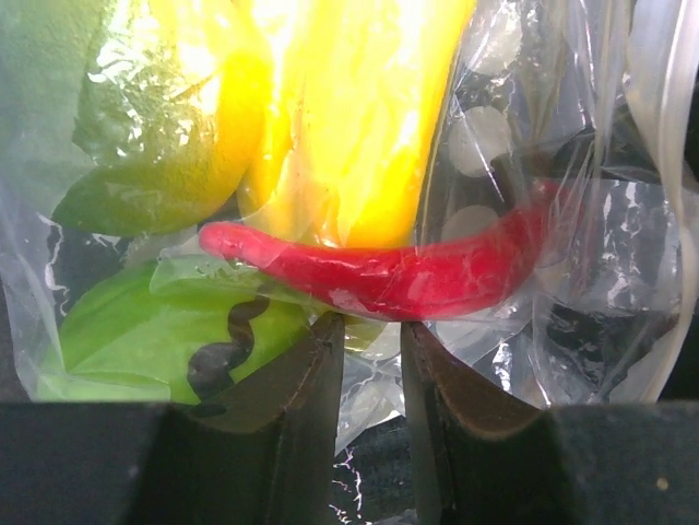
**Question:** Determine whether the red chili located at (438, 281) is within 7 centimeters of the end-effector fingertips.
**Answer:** yes

